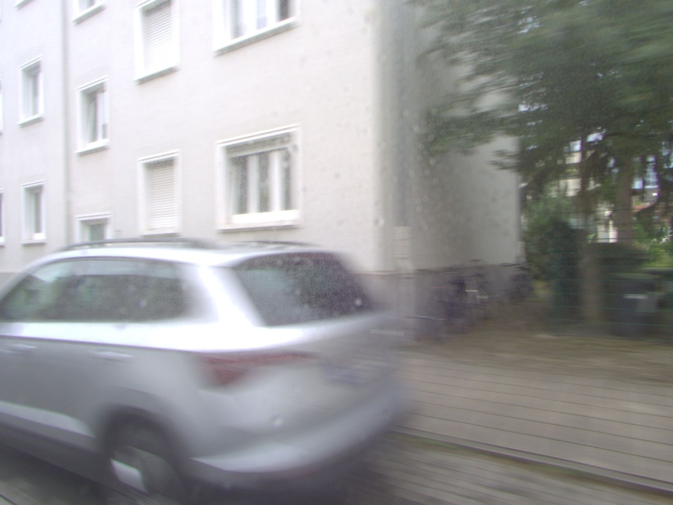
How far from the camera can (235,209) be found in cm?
820

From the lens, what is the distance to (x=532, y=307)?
11334 mm

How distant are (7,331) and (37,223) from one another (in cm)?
1117

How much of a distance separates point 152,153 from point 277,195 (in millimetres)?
3357

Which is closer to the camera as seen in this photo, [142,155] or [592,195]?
[592,195]

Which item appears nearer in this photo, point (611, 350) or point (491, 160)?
point (611, 350)

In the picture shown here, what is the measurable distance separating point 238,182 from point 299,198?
5.76 feet

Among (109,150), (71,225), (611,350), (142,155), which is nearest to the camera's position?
(611,350)

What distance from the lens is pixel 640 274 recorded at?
24.7 feet

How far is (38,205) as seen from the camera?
40.9 ft

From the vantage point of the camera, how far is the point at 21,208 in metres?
12.4

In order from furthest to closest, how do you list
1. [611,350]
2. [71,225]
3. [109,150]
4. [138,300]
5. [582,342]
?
1. [71,225]
2. [109,150]
3. [582,342]
4. [611,350]
5. [138,300]

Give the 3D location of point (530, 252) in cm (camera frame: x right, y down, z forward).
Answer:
(859, 1, 1943)

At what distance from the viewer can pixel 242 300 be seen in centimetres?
209

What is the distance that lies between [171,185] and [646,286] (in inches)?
335

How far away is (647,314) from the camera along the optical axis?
6317 mm

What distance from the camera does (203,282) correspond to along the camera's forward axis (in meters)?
2.22

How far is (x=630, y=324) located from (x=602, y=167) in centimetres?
1854

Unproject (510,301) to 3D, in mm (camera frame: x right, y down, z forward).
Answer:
(5095, 1383, 12867)

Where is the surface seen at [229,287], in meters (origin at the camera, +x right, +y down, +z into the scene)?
(-0.52, 0.16, 2.13)

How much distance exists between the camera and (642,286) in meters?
6.31

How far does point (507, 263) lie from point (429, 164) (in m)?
6.58

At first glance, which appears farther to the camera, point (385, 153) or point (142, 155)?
point (142, 155)
